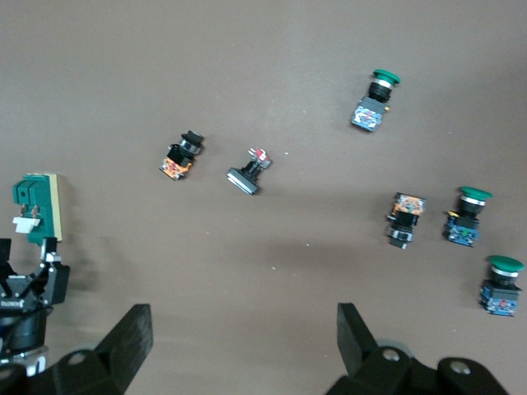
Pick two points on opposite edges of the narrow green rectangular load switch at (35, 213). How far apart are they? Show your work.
Physical size ≈ 12.3 cm
Endpoints: (32, 173), (39, 244)
Size in pixels = sqrt((39 - 32)^2 + (244 - 173)^2) = 71 px
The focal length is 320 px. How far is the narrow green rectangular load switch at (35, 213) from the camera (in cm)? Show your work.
Depth = focal length * physical size / size in pixels = 320 * 12.3 / 71 = 55.4 cm
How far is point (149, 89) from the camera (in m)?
0.502
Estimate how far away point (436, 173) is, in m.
0.452
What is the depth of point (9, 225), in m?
0.581
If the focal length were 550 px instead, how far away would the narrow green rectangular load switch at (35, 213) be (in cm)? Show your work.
Depth = focal length * physical size / size in pixels = 550 * 12.3 / 71 = 95.3 cm
